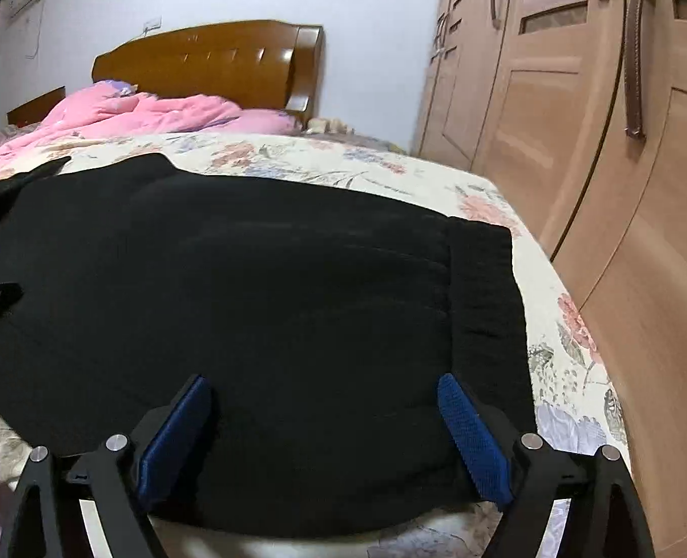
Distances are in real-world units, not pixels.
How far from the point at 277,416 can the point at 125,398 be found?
0.227 ft

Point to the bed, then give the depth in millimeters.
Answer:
(571, 366), 175 millimeters

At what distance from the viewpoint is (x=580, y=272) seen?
24.3 centimetres

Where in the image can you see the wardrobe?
(652,215)

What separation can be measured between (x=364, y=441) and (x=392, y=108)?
1.842m

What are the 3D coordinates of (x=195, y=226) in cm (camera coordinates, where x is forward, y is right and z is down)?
(19.7, -10.2, -3.8)

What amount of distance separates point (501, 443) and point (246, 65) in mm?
1907

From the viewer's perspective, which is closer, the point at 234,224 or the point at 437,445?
the point at 437,445

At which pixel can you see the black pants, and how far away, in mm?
[243, 316], 143 mm

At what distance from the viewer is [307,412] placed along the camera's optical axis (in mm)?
114

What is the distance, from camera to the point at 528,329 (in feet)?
0.655

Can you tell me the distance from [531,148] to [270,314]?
43.2 centimetres

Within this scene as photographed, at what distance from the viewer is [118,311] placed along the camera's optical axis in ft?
0.448

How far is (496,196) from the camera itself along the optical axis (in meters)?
0.432

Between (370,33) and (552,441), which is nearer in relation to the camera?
(552,441)

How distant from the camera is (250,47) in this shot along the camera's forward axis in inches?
52.98

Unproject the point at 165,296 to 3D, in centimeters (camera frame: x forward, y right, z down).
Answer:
(14.7, -9.5, 0.8)

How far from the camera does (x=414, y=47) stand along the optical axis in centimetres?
134.7

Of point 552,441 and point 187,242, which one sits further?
point 187,242

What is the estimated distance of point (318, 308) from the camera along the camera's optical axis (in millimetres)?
149
